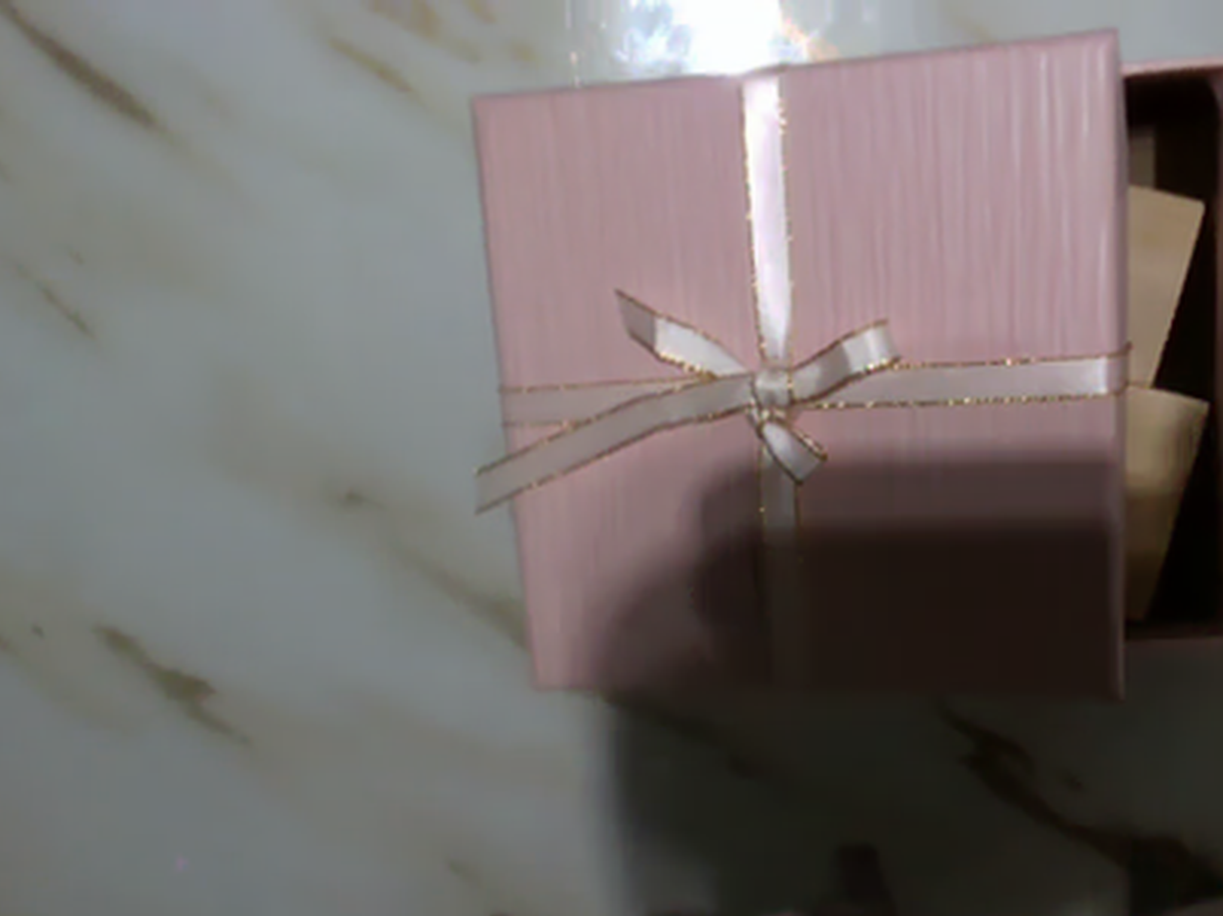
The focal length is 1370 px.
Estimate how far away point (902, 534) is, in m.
0.326
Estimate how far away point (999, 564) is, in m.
0.324
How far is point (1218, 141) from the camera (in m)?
0.340
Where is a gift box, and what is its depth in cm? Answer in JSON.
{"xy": [810, 278], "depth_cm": 31.7}
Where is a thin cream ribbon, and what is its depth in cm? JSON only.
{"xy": [609, 415], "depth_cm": 33.4}
